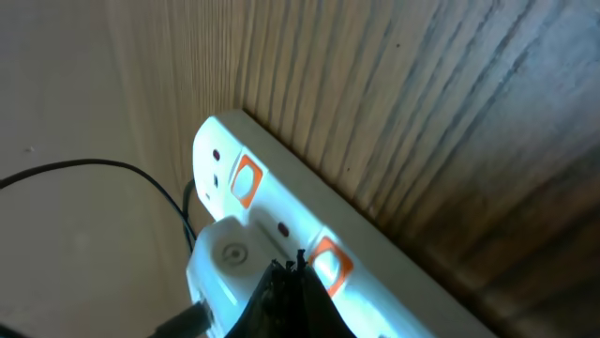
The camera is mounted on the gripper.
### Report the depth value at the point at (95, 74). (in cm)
35.5 centimetres.

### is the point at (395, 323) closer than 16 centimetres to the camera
Yep.

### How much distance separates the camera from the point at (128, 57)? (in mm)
312 millimetres.

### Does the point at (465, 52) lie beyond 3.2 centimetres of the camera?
Yep.

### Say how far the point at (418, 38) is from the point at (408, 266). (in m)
0.074 metres.

